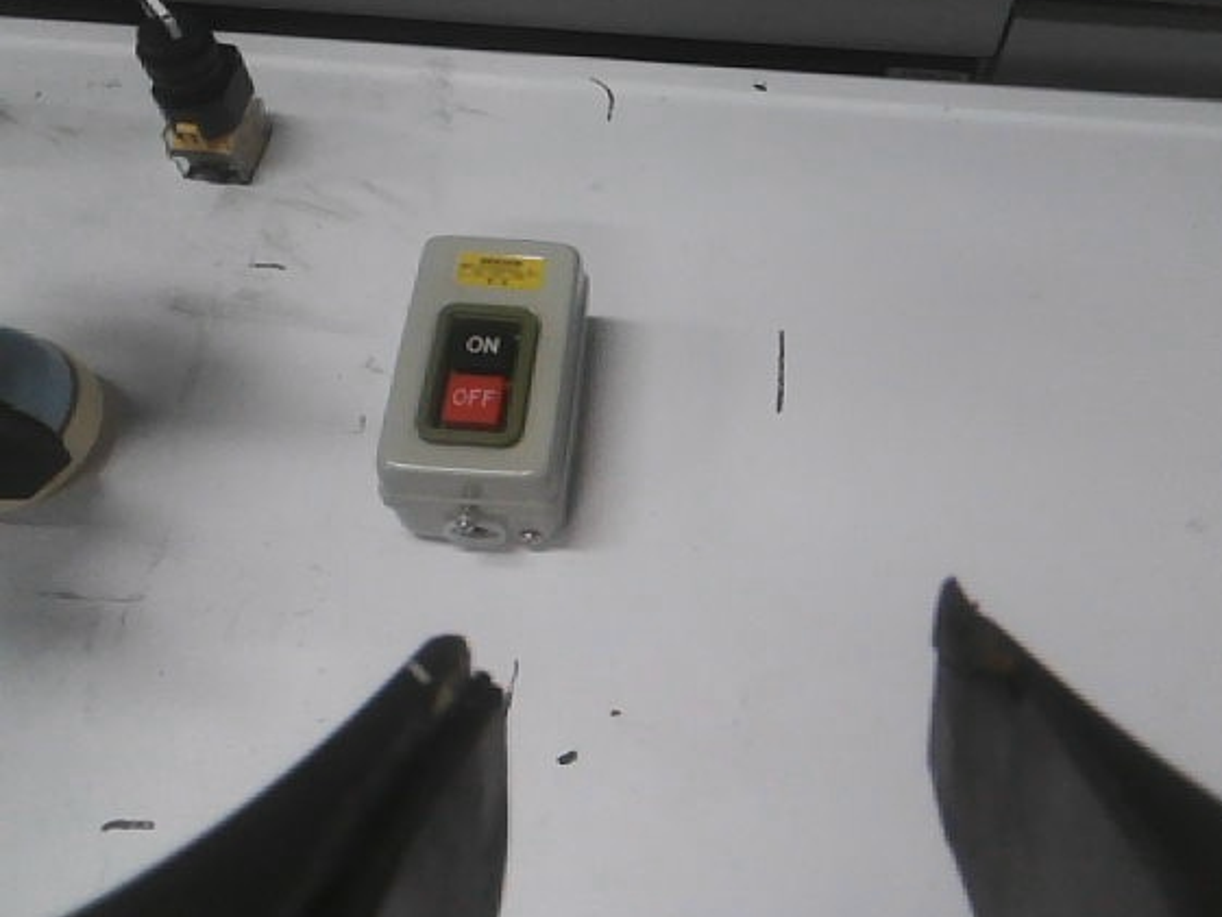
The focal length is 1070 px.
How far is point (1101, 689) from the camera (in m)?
0.351
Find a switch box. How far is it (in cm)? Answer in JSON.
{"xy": [475, 438], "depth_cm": 33.1}
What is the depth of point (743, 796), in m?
0.330
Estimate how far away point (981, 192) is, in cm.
46.2
